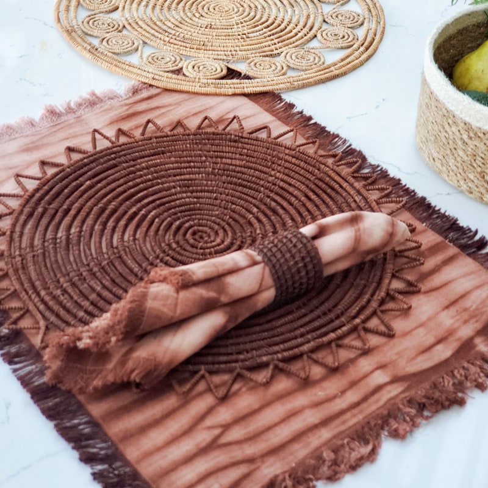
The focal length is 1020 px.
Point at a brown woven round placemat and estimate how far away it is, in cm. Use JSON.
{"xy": [191, 226], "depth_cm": 78.1}
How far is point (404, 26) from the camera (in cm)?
108.4
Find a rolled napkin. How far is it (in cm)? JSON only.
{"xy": [210, 302], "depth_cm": 67.9}
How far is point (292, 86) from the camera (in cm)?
95.8
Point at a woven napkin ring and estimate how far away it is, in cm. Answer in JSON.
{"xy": [291, 263], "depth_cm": 71.0}
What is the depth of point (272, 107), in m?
0.93
